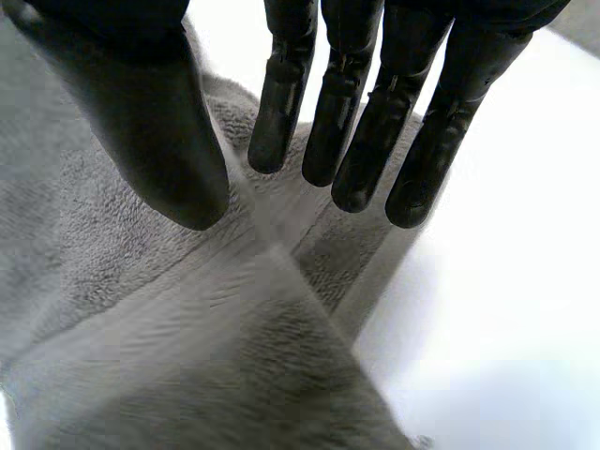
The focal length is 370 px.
The depth of the surface at column 535, row 302 is 27.1 cm.
The depth of the surface at column 512, row 302 is 26.9 cm.
The depth of the surface at column 548, row 252 is 29.3 cm.
The depth of the surface at column 462, row 227 is 29.5 cm.
The depth of the surface at column 592, row 89 is 47.2 cm.
The depth of the surface at column 598, row 252 is 30.2 cm.
From the lens, the surface at column 440, row 296 is about 26.4 cm away.
